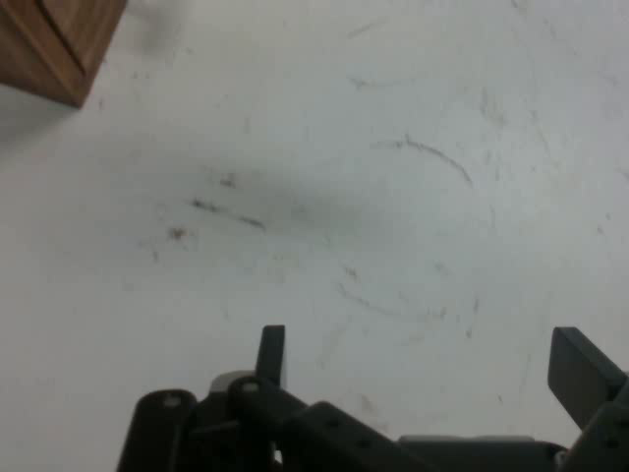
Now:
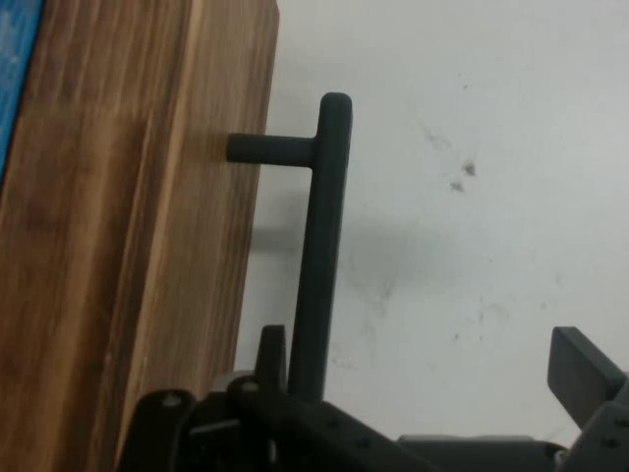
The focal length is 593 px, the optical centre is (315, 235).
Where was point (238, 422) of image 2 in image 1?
on the gripper
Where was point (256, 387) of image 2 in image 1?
on the gripper
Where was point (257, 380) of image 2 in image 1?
on the gripper
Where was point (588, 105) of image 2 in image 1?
out of view
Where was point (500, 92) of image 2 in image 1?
out of view
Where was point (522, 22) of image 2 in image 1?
out of view
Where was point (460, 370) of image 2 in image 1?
out of view
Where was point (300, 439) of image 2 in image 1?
on the gripper
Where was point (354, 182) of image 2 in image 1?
out of view
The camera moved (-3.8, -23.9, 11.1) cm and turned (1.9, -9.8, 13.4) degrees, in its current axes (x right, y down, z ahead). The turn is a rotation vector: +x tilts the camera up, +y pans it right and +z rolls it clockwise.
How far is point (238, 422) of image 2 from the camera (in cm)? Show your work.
In image 1: it moves with the camera, so can't triangulate
Estimated depth ≈ 12.5 cm
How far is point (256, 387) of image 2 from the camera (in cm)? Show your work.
In image 1: it moves with the camera, so can't triangulate
Estimated depth ≈ 12.8 cm
